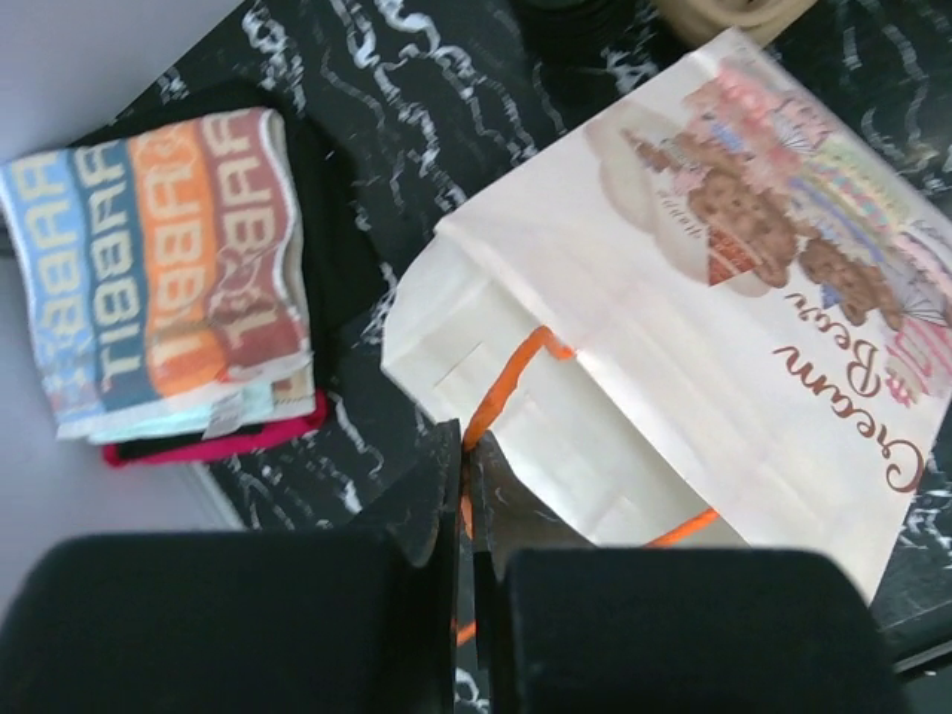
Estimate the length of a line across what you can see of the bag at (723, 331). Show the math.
Physical size ~ 20.6 cm
Endpoints: (514, 170), (917, 481)
Size in pixels = sqrt((917 - 514)**2 + (481 - 170)**2) = 509 px
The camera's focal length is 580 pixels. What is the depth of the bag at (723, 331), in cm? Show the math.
Depth = focal length * physical size / size in pixels = 580 * 20.6 / 509 = 23.5 cm
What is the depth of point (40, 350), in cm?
49.5
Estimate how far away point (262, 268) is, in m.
0.44
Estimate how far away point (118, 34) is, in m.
0.44
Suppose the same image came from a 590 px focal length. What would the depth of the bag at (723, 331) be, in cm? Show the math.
Depth = focal length * physical size / size in pixels = 590 * 20.6 / 509 = 23.9 cm
